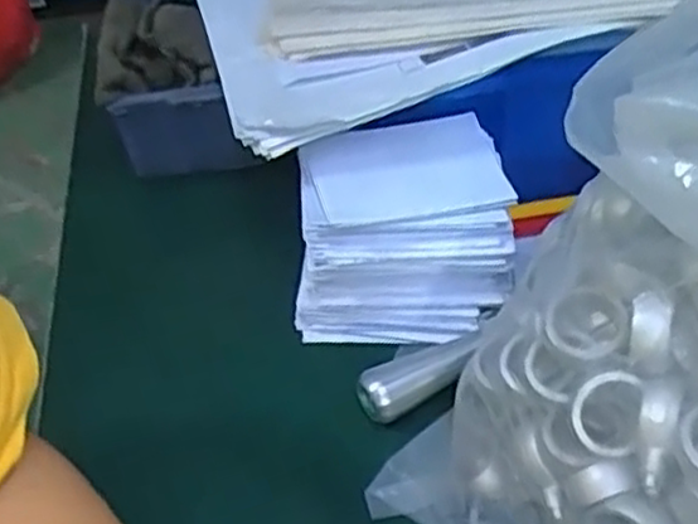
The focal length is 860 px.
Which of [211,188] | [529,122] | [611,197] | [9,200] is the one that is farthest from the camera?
[9,200]

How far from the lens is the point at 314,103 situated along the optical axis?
0.345 metres

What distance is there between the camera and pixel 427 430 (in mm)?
336

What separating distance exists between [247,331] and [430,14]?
0.161 meters

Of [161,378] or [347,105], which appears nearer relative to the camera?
[347,105]

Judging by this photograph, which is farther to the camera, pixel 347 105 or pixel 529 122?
pixel 529 122

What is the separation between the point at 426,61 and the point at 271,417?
162mm

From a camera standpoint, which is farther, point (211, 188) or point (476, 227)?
point (211, 188)

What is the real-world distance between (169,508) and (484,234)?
17.0 centimetres

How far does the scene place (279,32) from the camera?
367 millimetres

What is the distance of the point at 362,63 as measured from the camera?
36.0 centimetres

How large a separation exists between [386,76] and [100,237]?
173mm

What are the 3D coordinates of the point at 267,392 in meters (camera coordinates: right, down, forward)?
(-0.036, 0.058, 0.383)

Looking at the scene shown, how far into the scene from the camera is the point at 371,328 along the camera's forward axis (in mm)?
377

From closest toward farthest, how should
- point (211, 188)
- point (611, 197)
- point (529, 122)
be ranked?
point (611, 197)
point (529, 122)
point (211, 188)

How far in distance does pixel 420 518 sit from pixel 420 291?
0.093 metres

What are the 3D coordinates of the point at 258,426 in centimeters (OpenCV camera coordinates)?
(-3.9, 7.1, 37.2)

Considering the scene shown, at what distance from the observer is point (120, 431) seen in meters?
0.376

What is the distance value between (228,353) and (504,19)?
0.614ft

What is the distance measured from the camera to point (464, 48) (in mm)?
344

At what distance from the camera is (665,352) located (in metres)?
0.230

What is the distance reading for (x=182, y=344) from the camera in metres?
0.401

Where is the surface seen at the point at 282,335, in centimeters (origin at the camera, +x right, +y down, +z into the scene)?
(-3.0, 3.4, 39.6)
